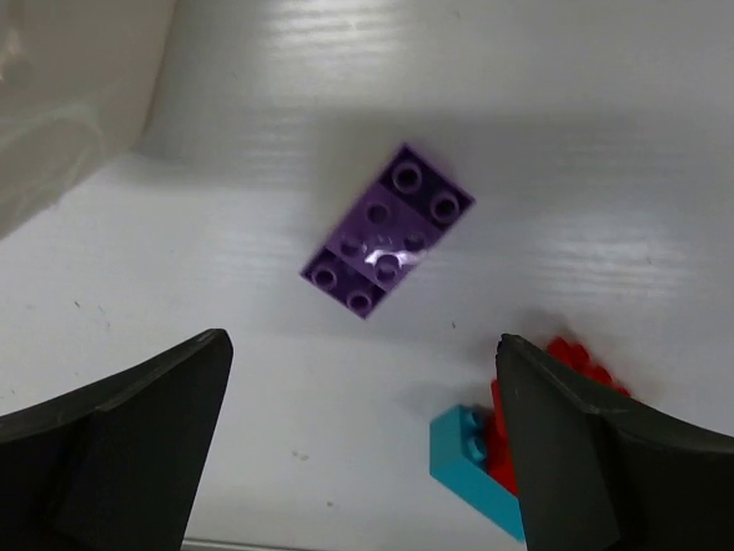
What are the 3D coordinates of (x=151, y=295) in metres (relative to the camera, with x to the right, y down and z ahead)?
(-0.096, 0.009, 0.220)

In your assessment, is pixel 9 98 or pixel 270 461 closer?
pixel 9 98

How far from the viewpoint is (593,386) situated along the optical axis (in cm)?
9.9

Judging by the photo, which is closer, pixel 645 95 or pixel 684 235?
pixel 645 95

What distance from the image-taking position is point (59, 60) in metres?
0.110

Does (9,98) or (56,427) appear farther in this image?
(9,98)

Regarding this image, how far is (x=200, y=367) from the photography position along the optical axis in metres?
0.129

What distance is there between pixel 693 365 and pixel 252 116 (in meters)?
0.208

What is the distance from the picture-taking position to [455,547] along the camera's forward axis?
0.926 ft

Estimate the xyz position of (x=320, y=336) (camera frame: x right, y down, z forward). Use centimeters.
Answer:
(-2.1, 2.8, 22.1)

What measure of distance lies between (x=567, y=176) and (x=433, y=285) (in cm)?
6.5

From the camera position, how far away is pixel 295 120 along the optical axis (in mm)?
177

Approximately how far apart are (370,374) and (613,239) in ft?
0.388

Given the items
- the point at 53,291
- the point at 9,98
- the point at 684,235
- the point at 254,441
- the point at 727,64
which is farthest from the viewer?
the point at 254,441

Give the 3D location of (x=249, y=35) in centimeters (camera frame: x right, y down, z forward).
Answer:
(-3.9, -8.0, 16.6)

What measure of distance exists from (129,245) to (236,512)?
0.575ft

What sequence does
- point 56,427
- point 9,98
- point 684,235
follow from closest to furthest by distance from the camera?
point 56,427 → point 9,98 → point 684,235

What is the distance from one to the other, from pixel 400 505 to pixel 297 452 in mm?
66

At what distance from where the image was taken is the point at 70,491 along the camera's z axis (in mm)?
76

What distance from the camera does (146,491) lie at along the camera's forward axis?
10.0 centimetres

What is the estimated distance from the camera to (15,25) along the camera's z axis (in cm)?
9.3

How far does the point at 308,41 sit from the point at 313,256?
0.239 ft

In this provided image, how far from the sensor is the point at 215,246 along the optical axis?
205mm
